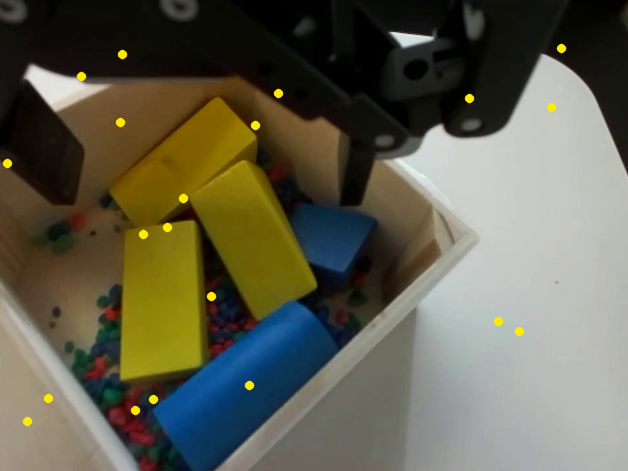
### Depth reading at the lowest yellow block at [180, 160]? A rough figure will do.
229 mm

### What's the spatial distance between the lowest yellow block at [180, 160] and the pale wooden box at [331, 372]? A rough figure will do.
137 mm

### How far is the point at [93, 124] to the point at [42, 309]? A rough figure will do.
80 mm

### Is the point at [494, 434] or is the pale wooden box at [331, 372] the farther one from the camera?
The point at [494, 434]

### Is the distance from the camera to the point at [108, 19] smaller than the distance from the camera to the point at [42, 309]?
Yes

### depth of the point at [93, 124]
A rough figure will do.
192 mm

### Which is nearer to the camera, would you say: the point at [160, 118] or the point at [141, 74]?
The point at [141, 74]

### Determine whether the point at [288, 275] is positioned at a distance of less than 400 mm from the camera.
Yes

